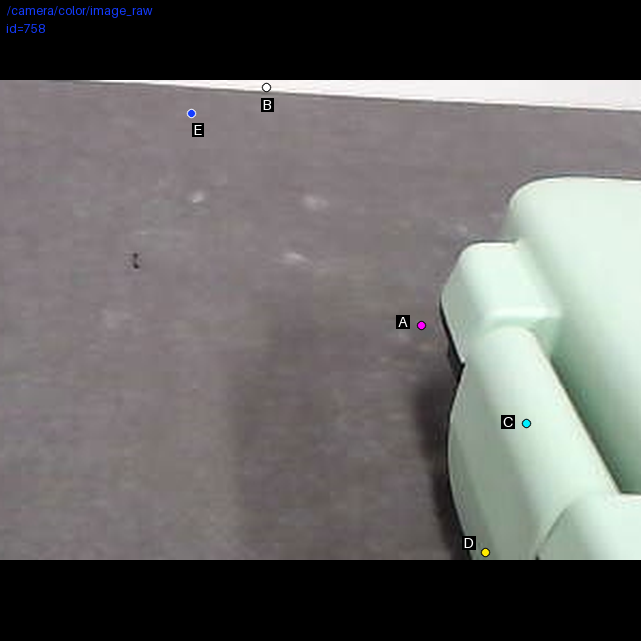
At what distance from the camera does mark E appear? 65.3cm
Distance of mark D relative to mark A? 17.2cm
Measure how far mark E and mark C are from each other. 45.8cm
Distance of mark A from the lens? 42.8cm
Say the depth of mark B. 70.7cm
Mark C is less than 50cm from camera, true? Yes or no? Yes
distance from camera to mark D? 26.8cm
